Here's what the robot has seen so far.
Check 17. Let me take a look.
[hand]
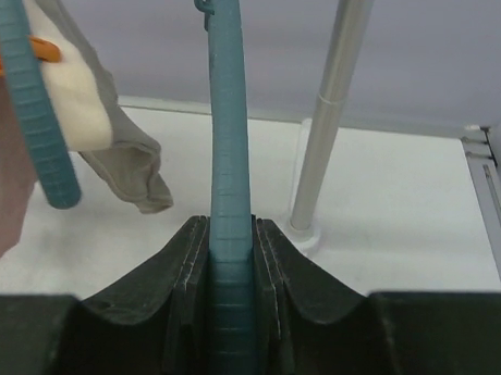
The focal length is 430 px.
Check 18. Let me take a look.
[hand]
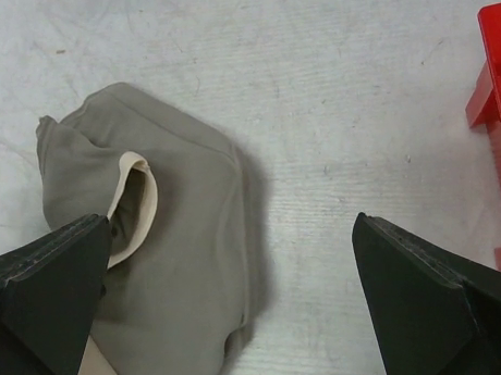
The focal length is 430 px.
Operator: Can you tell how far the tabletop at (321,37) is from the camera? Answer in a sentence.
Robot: The z-distance from the camera to the tabletop at (321,37) is 319 millimetres.
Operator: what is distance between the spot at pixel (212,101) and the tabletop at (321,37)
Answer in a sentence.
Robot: Measured point to point, the spot at pixel (212,101) and the tabletop at (321,37) are 97 millimetres apart.
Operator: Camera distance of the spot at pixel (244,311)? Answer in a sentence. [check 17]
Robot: Seen from the camera, the spot at pixel (244,311) lies at a depth of 101 millimetres.
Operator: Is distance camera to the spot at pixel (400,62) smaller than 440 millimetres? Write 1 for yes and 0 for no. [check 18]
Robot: 1
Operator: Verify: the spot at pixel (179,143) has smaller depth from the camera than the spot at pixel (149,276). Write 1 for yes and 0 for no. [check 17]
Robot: 0
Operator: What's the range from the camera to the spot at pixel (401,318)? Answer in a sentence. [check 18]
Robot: The spot at pixel (401,318) has a depth from the camera of 113 millimetres.
